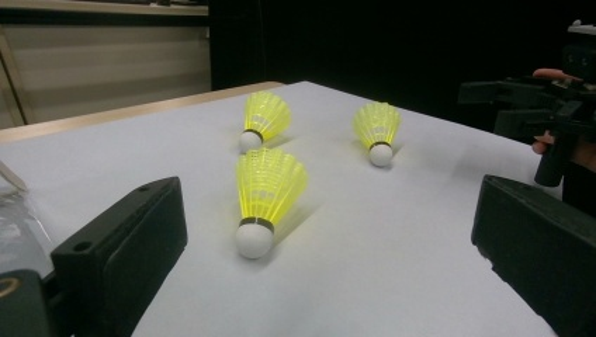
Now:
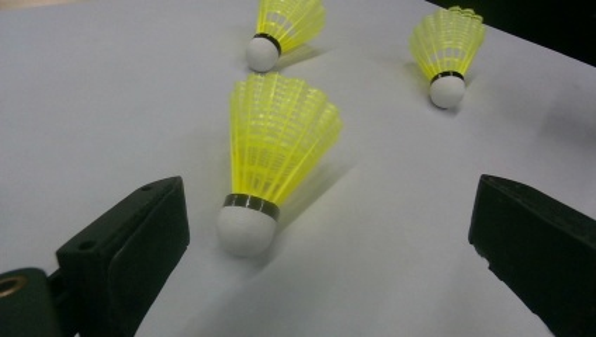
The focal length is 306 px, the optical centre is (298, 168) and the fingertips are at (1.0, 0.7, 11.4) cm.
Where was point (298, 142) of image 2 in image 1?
[281, 185]
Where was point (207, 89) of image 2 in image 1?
[214, 168]
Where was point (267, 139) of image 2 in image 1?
[263, 184]
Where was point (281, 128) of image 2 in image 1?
[271, 177]
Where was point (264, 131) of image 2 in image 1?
[260, 180]
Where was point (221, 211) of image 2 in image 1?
[237, 230]
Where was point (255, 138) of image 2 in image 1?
[255, 185]
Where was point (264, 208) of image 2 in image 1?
[265, 224]
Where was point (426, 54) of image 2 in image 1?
[363, 132]
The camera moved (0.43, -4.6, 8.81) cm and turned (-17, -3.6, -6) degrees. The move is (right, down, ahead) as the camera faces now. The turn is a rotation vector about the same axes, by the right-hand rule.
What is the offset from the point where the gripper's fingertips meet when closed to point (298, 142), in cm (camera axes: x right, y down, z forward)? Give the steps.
In image 1: (281, 185)
Lens distortion: small
Corrected for the turn = (281, 185) rotated by (17, 3.6, 6) degrees = (303, 92)
Shift in y = 92 - 142 = -50 px
Pixels from centre = 92 - 168 = -76 px
Depth = (focal length * move down - pixels from centre * move ahead) / shift = (306 * (-4.6) - (-76) * 8.81) / (-50) = (-1407.6 - (-669.56)) / (-50) = -738.04 / (-50) = 14.8 cm
Right of the camera = (x - centre x) * depth / focal length = (298 - 298) * 14.8 / 306 = 0.0 cm
Down from the camera = (y - centre y) * depth / focal length = (142 - 168) * 14.8 / 306 = -1.3 cm
Offset = (right, down, depth) - fingertips = (0.0, -1.3, 14.8) - (1.0, 0.7, 11.4) = (-1.0, -2.0, 3.4) cm
Between the fingers? no
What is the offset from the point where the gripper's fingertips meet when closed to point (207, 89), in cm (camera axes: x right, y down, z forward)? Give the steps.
In image 1: (214, 168)
Lens distortion: small
Corrected for the turn = (214, 168) rotated by (17, 3.6, 6) degrees = (236, 67)
Shift in x = 236 - 207 = 29 px
Pixels from centre = 236 - 298 = -62 px
Depth = (focal length * move right - pixels from centre * move ahead) / shift = (306 * 0.43 - (-62) * 8.81) / 29 = (131.58 - (-546.22)) / 29 = 677.8 / 29 = 23.4 cm
Right of the camera = (x - centre x) * depth / focal length = (207 - 298) * 23.4 / 306 = -7.0 cm
Down from the camera = (y - centre y) * depth / focal length = (89 - 168) * 23.4 / 306 = -6.0 cm
Offset = (right, down, depth) - fingertips = (-7.0, -6.0, 23.4) - (1.0, 0.7, 11.4) = (-8.0, -6.7, 12.0) cm
Between the fingers? no
